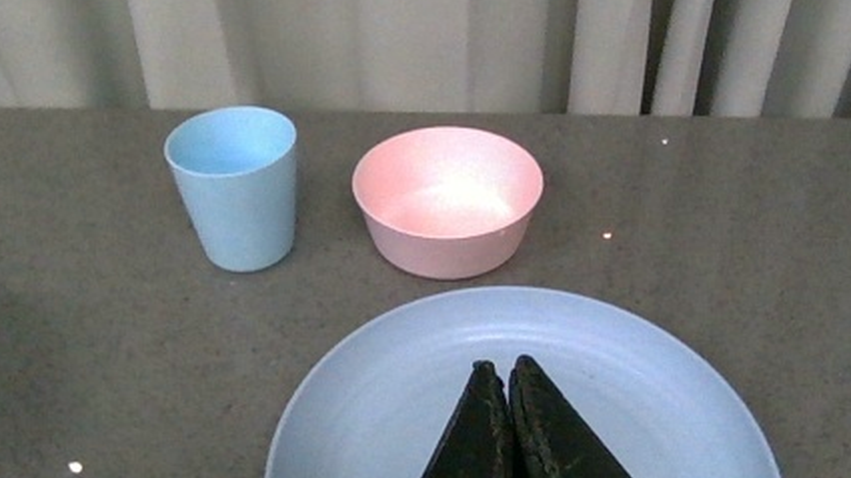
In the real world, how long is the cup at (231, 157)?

0.104 metres

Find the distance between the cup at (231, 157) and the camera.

0.512 metres

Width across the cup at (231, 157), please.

0.066 metres

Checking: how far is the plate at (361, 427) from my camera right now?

0.388 metres

